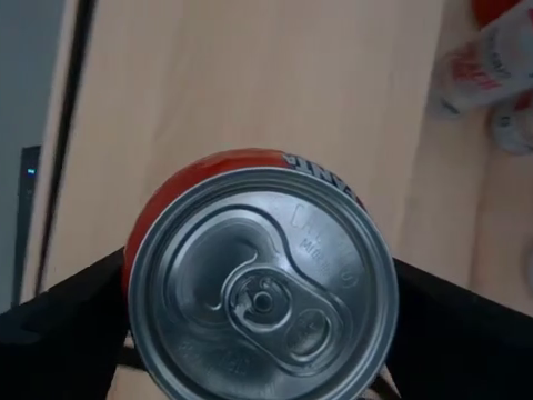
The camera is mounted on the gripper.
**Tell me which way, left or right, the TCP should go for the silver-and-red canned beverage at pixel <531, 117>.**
right

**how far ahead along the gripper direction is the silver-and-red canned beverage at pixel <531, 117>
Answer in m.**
approximately 0.201m

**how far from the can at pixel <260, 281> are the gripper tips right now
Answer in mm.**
approximately 32mm

